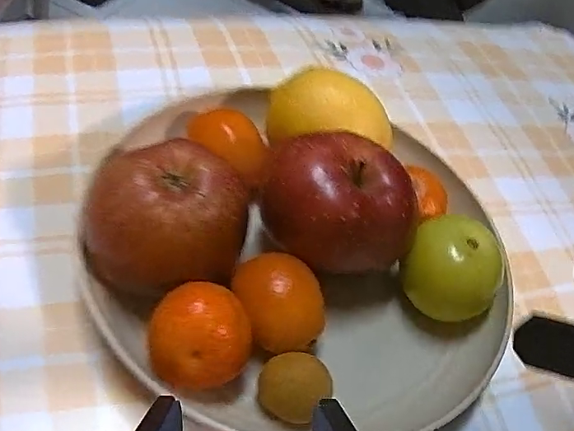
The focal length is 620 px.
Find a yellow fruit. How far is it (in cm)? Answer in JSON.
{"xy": [318, 100], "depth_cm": 27.6}
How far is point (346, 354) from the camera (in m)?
0.259
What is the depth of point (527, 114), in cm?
40.4
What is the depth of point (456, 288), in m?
0.251
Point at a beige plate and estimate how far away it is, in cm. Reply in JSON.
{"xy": [404, 372], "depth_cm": 25.8}
